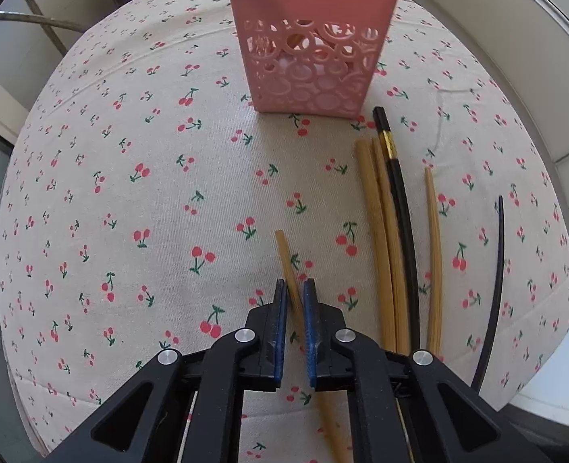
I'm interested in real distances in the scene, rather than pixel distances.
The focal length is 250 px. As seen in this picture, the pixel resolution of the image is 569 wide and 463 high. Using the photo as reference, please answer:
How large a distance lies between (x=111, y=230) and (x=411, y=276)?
0.19 m

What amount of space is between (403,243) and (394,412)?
0.324ft

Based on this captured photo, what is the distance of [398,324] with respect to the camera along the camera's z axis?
11.6 centimetres

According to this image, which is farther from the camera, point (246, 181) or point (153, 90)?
point (153, 90)

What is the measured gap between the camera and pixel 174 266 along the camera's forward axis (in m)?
0.13

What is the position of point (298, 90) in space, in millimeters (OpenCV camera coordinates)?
(7, -80, 125)

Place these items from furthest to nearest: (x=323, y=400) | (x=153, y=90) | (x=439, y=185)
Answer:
(x=153, y=90) > (x=439, y=185) > (x=323, y=400)

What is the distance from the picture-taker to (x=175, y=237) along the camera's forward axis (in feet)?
0.44

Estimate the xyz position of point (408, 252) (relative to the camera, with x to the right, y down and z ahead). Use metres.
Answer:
(0.068, 0.012, 0.125)

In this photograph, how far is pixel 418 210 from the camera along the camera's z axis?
13.3 centimetres

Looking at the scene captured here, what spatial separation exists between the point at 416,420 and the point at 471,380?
0.12 m

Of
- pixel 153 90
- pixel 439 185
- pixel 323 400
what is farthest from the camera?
pixel 153 90

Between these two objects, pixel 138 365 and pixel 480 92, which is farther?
pixel 480 92

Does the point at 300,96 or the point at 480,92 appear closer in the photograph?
the point at 300,96

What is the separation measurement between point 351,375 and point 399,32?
0.29m

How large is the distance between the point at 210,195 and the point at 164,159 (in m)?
0.04

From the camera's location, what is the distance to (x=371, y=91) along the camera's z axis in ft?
0.50

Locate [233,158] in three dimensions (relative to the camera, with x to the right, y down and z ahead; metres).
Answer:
(-0.031, -0.044, 0.144)

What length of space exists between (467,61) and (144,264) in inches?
13.76

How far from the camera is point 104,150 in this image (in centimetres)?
15.1

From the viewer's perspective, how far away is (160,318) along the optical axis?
12.5cm

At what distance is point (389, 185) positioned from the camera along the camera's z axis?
0.13m

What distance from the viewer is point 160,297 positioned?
127 mm
